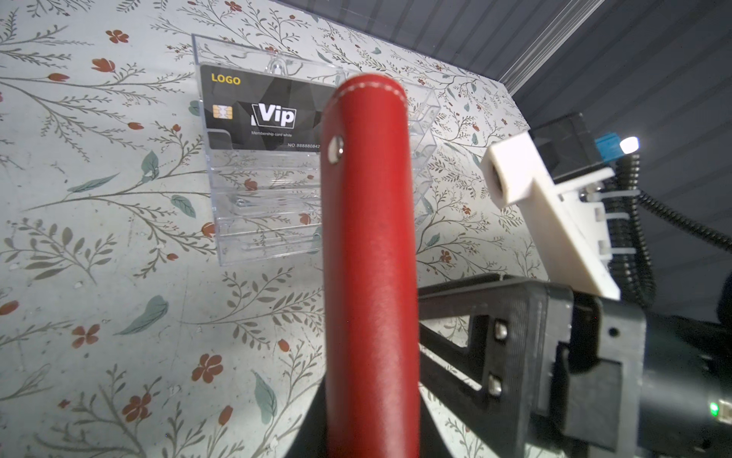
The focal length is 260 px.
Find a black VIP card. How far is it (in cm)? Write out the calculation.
Position in the image: (263, 112)
Endpoints: (256, 149), (268, 74)
Size in the image = √((268 − 256)² + (149 − 74)²) = 76 px
True size ≈ 5.1 cm
Depth = focal length × true size / size in the image = 260 × 5.1 / 76 = 17.4 cm
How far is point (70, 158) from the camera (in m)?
0.183
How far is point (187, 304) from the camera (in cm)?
17.6
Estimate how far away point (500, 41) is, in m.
0.586
